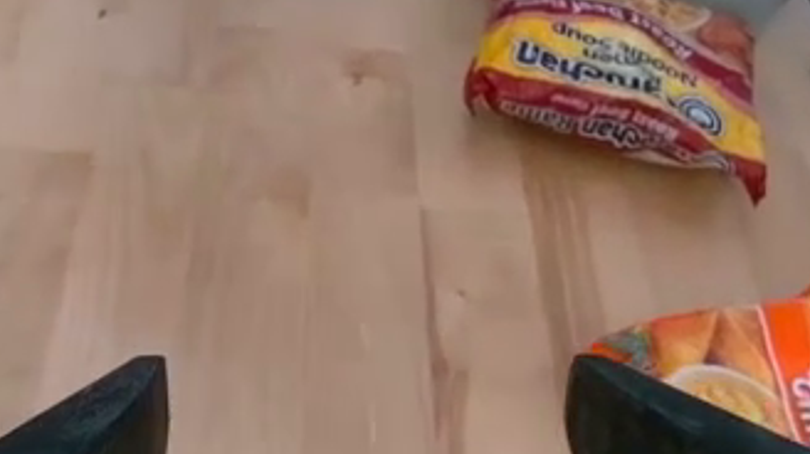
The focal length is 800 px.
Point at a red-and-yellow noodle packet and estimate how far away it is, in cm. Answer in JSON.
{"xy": [611, 65], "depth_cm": 34.3}
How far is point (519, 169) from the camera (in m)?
0.356
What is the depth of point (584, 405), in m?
0.101
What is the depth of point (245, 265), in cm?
31.5
